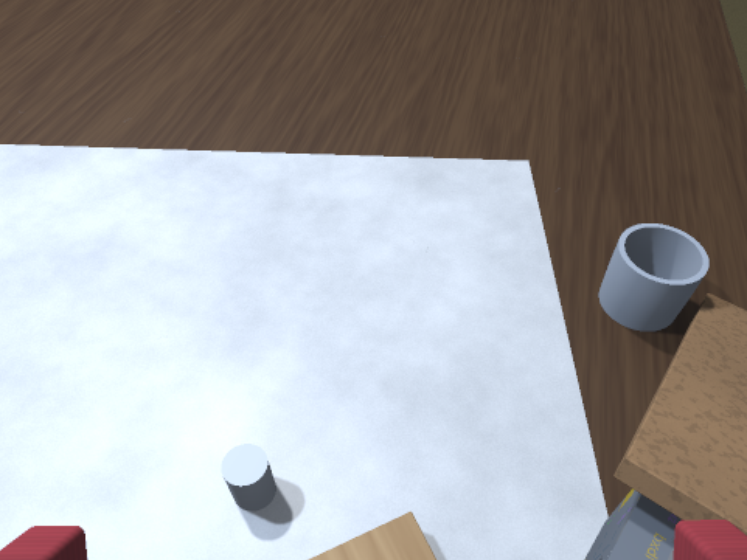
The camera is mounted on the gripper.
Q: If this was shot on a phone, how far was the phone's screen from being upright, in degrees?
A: About 46°
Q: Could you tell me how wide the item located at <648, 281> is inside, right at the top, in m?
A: About 0.038 m
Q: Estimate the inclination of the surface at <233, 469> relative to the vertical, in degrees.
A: About 90°
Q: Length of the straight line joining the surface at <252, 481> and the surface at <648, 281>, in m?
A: About 0.203 m
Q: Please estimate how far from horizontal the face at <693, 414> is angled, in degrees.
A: About 24°
